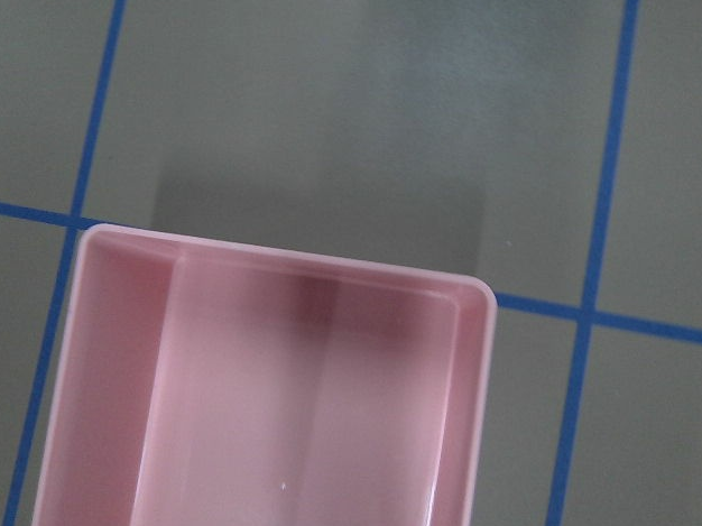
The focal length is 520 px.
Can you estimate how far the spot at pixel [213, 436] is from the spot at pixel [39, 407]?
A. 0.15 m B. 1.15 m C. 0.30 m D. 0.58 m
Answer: A
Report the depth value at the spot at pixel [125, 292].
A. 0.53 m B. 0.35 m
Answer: B
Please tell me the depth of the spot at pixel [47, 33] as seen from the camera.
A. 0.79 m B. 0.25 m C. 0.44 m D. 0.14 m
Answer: C
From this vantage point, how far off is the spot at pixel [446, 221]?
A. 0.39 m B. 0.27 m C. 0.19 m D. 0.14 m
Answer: A
